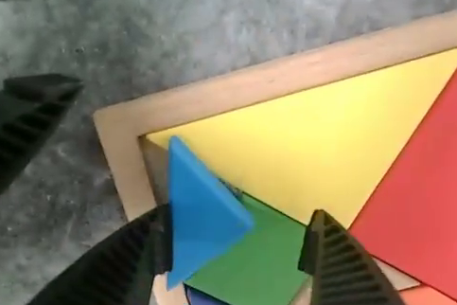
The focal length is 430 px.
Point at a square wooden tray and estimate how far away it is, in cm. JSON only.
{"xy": [121, 123], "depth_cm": 12.9}
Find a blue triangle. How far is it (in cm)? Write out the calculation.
Position in the image: (210, 218)
Endpoints: (173, 212), (249, 213)
Span in the image = sqrt((249 - 173)**2 + (213 - 212)**2) = 76 px
True span ~ 2.2 cm
Distance = focal length * true span / span in the image = 430 * 2.2 / 76 = 12.4 cm
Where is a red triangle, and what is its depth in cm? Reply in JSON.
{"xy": [424, 220], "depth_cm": 13.8}
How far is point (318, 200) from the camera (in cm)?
13.4
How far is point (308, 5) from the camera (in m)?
0.129
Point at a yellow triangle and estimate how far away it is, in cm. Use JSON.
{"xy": [307, 151], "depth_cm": 13.1}
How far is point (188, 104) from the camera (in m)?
0.128
